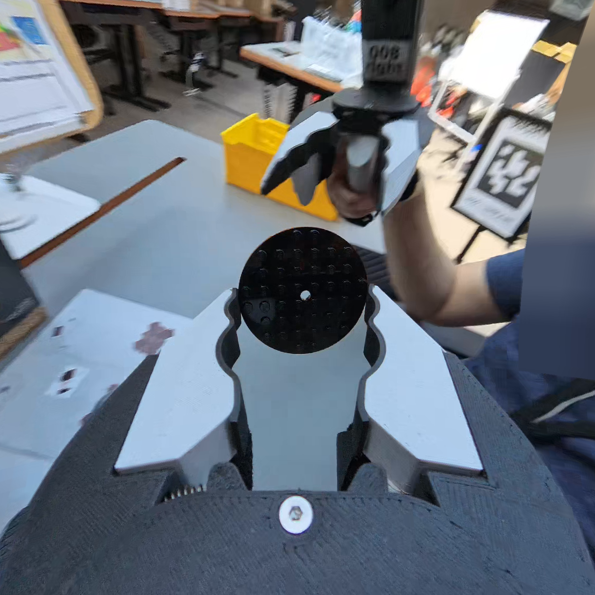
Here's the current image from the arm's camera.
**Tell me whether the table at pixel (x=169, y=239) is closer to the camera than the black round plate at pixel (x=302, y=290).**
No.

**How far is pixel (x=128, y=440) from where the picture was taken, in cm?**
6.6 cm.

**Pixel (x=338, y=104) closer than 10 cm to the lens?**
No.

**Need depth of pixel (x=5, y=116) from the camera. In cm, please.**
34.3 cm.

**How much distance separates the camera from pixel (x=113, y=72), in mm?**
3321 mm.

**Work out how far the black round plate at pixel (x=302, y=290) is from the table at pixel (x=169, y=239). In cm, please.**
43.5 cm.

